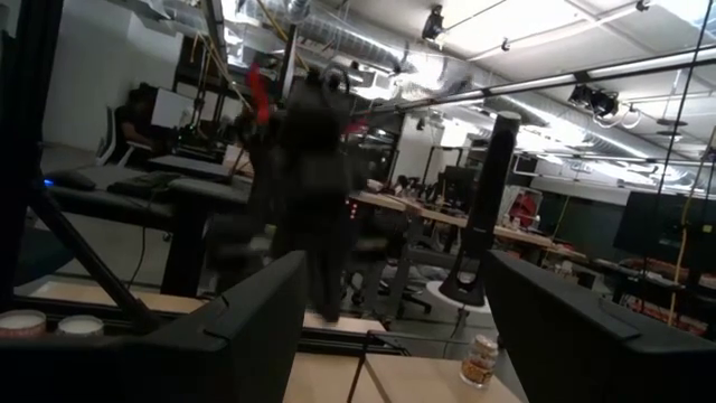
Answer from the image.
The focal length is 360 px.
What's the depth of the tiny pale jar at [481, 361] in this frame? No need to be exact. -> It's about 0.5 m away.
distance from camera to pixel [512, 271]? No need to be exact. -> Pixel [512, 271] sits about 0.1 m away.
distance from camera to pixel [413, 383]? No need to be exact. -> It's about 0.5 m away.
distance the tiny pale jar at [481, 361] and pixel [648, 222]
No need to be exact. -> About 2.5 m apart.
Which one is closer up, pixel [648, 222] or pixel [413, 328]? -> Pixel [648, 222], by the look of it.
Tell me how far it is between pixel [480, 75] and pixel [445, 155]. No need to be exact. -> Looks like 1.3 m.
